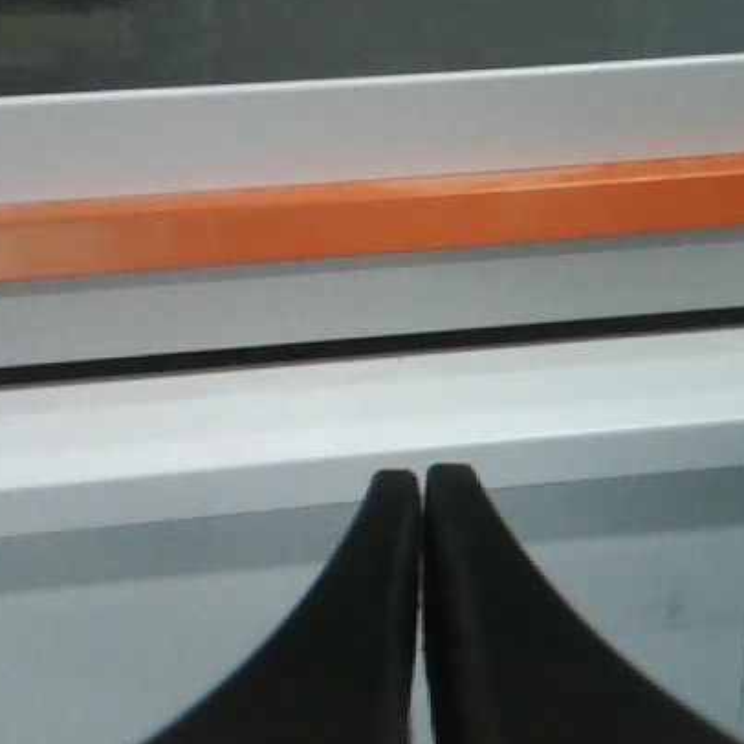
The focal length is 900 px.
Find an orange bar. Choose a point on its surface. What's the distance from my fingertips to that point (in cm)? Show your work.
Where the fingertips would meet: pixel (424, 521), depth ≈ 12.0 cm
Orange bar: pixel (191, 229), depth ≈ 30.9 cm
Ahead = object depth - fingertip depth = 30.9 - 12.0 = 18.9 cm
Right of the fingertips ≈ -8.0 cm
Down from the fingertips ≈ -5.3 cm
Distance = √(ahead² + right² + down²) = √(18.9² + (-8.0)² + (-5.3)²) = 21.2 cm
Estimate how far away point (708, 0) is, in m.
1.027
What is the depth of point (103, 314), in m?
0.333
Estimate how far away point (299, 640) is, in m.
0.076
